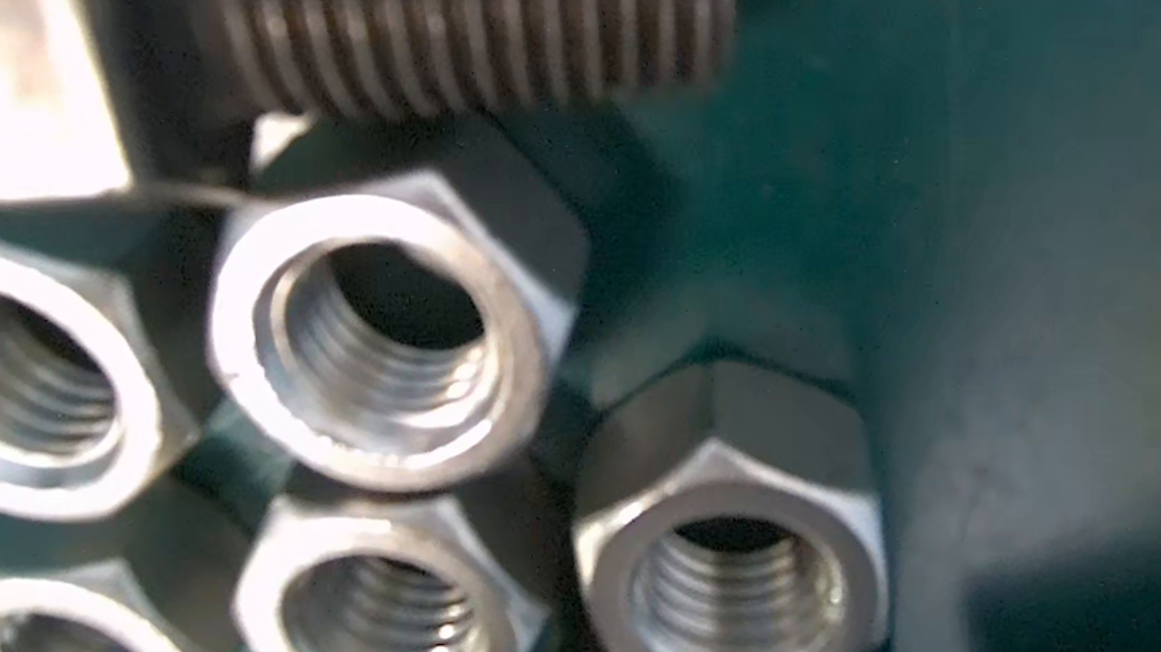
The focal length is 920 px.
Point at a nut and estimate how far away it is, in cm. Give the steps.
Pixel: (728, 500)
Edge pixels: (574, 551), (880, 517)
Size in the image = √((880 − 574)² + (551 − 517)²) = 308 px
Actual size ≈ 2.3 cm
Distance from the camera = focal length × actual size ÷ size in the image = 920 × 2.3 ÷ 308 = 6.9 cm
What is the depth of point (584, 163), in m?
0.07
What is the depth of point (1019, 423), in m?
0.08
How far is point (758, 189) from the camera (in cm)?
6.9
